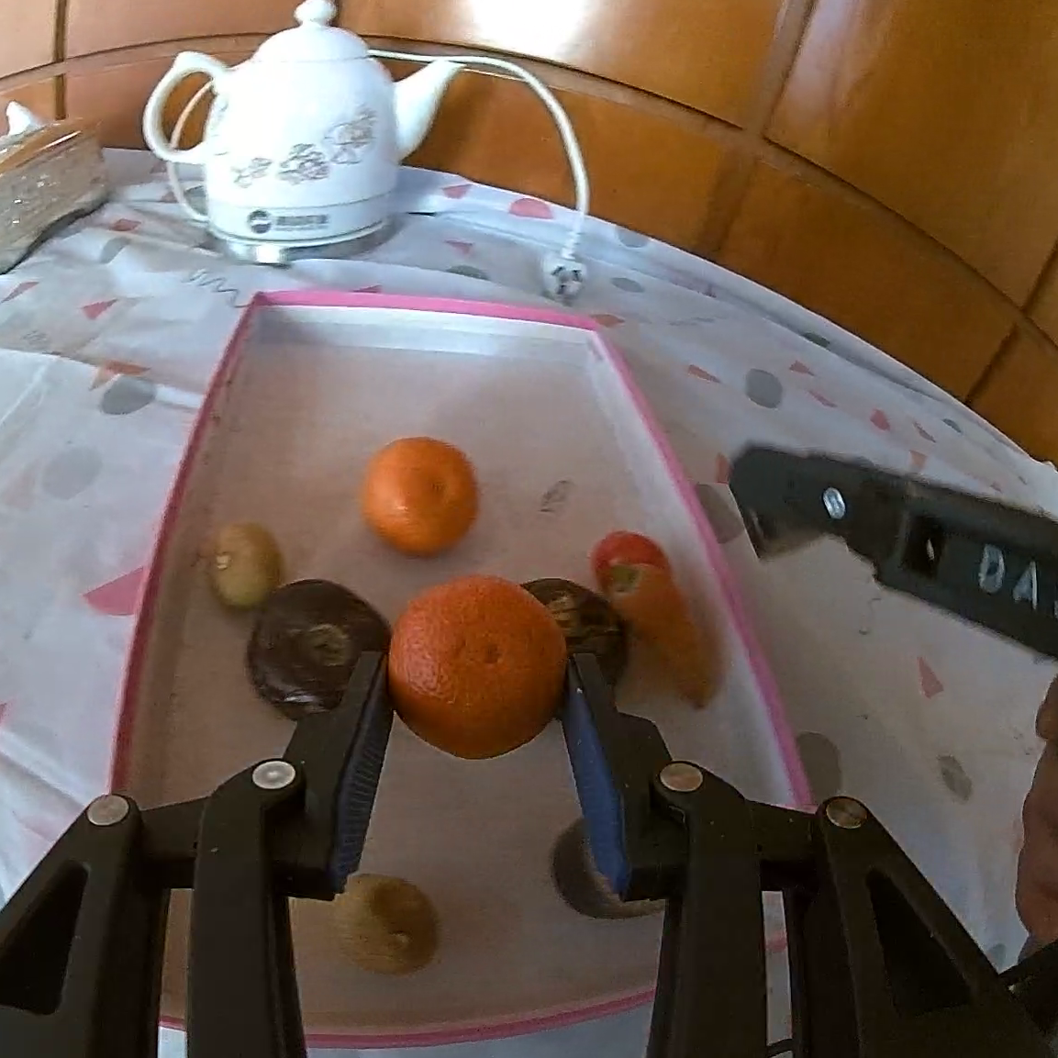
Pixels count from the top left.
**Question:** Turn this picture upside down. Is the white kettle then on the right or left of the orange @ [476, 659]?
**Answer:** right

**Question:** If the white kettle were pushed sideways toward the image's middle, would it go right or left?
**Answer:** right

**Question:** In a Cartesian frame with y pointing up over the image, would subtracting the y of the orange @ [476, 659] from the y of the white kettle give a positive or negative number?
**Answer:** positive

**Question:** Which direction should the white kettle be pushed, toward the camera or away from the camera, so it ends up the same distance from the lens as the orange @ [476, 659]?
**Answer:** toward the camera

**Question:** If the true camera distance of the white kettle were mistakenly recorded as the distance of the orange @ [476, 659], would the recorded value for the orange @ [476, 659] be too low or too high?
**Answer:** too high

